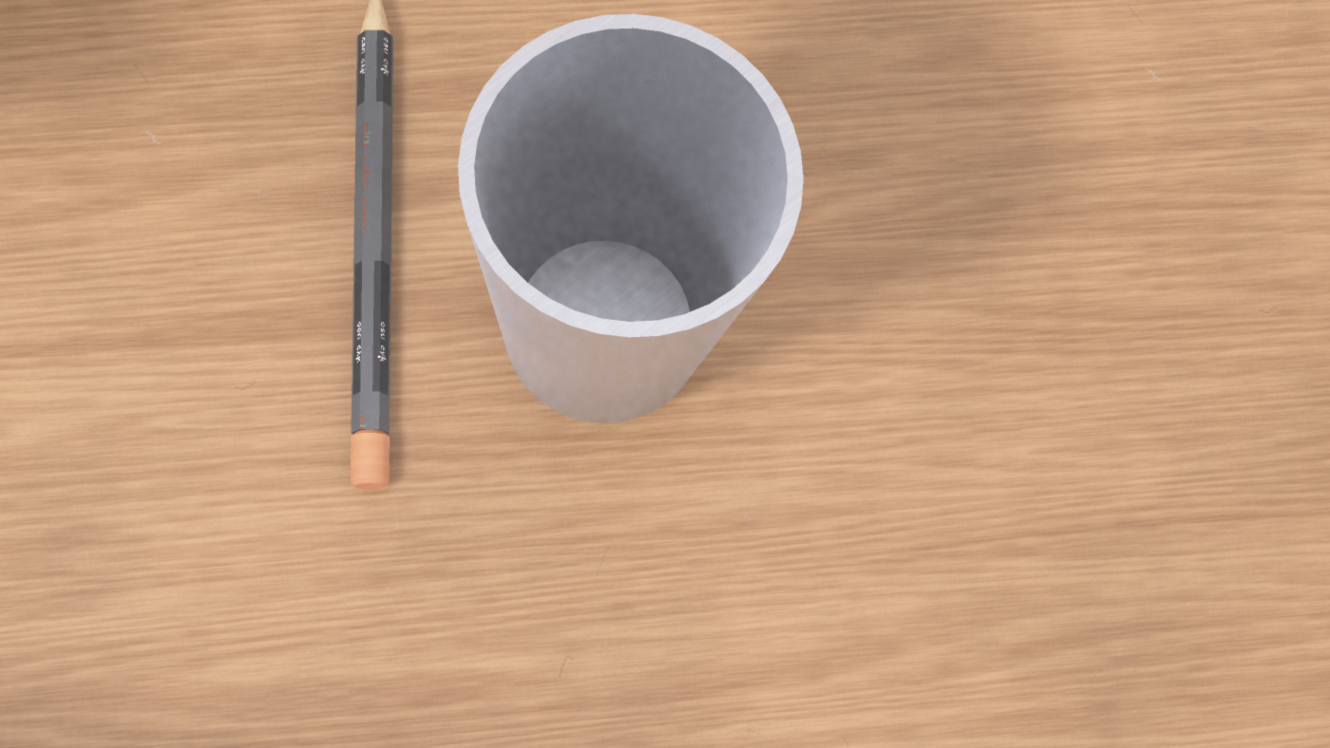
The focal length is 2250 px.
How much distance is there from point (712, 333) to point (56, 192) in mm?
172

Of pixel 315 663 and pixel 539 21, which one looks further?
pixel 539 21

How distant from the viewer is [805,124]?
1.766 feet

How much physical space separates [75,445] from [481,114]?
139mm

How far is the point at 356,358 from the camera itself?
0.507 m

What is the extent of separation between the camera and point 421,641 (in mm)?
496

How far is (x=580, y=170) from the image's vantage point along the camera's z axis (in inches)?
19.15

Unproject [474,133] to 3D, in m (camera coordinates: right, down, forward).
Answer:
(-0.036, -0.045, 0.425)

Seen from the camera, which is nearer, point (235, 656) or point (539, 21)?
point (235, 656)

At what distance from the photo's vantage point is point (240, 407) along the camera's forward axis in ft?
1.666

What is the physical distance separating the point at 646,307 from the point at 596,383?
56 millimetres

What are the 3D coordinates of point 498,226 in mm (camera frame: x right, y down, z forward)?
(-34, -31, 466)

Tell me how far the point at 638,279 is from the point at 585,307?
1.4 centimetres

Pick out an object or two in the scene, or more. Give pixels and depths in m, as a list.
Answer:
- cup (625, 206): 0.505 m

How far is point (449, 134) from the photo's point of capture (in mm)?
530

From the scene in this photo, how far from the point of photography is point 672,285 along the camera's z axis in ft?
1.706

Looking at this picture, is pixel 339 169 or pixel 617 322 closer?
pixel 617 322

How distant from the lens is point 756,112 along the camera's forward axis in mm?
437
